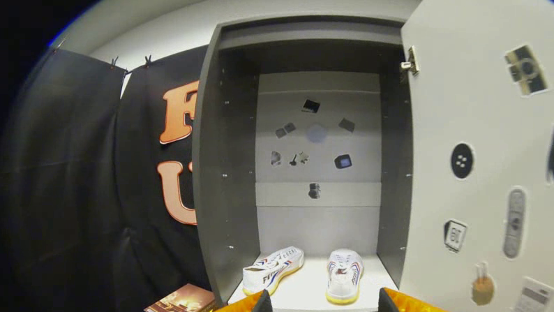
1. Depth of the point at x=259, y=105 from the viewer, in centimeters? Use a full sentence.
The camera is separated from the point at x=259, y=105 by 65 centimeters.
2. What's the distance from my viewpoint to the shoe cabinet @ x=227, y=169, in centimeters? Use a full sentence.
In camera coordinates, the shoe cabinet @ x=227, y=169 has a depth of 44 centimeters.
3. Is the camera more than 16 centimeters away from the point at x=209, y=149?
Yes.
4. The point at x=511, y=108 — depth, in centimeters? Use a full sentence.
The point at x=511, y=108 is at a depth of 10 centimeters.
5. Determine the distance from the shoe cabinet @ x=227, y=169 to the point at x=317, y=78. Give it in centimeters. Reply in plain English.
Straight-line distance, the shoe cabinet @ x=227, y=169 to the point at x=317, y=78: 40 centimeters.
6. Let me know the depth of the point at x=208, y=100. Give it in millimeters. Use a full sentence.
Relative to the camera, the point at x=208, y=100 sits at a depth of 347 millimeters.
